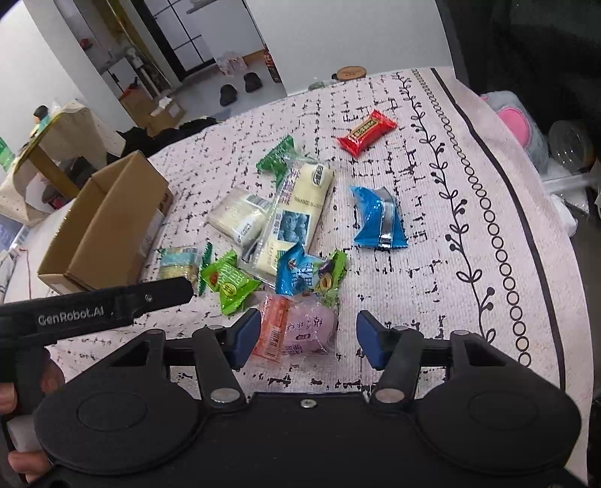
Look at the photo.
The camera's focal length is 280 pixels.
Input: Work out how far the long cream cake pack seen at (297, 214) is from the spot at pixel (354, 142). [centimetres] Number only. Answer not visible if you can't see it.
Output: 10.8
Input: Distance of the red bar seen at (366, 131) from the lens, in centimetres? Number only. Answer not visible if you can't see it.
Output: 28.9
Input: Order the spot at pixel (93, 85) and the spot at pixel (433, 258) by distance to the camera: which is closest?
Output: spot at pixel (433, 258)
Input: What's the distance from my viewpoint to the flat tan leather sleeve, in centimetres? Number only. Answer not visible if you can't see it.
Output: not visible
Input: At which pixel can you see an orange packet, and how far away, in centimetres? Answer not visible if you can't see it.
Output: (272, 327), 21.0 cm
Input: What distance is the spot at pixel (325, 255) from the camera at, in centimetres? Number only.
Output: 24.2
